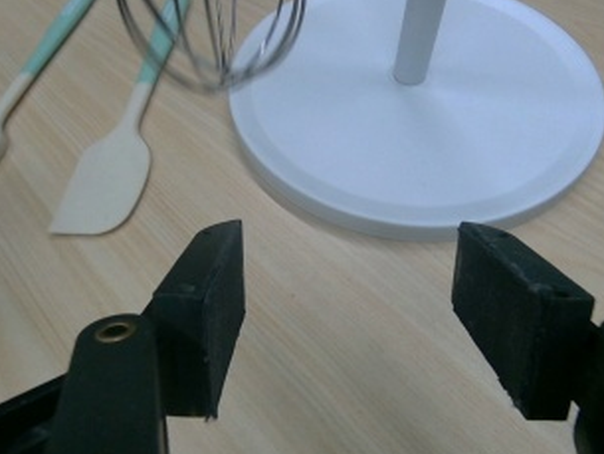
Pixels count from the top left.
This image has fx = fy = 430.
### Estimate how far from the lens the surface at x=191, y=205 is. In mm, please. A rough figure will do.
Around 219 mm.

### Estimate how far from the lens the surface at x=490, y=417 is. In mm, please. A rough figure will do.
Around 159 mm.

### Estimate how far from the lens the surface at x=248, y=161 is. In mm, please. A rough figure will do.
Around 232 mm.

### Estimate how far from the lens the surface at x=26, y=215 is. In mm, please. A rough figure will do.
Around 221 mm.

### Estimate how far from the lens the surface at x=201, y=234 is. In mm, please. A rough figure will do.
Around 93 mm.

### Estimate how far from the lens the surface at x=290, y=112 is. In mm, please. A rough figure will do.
Around 236 mm.

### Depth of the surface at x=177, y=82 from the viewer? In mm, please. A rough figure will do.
Around 270 mm.

